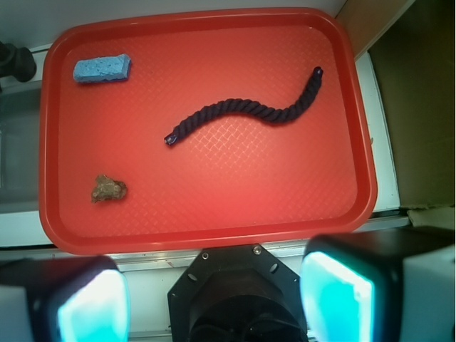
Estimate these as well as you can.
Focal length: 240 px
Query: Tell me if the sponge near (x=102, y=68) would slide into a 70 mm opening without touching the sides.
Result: Yes
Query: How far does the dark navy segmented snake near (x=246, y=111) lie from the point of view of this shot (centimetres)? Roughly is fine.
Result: Estimated at 28 cm.
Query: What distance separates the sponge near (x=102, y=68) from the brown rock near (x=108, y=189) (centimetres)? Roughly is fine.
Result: approx 15 cm
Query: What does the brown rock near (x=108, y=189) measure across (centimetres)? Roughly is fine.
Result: I'd estimate 4 cm.
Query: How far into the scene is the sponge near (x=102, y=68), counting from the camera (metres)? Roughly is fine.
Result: It's 0.29 m away.
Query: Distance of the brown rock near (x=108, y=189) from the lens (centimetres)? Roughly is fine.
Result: It's 26 cm away.
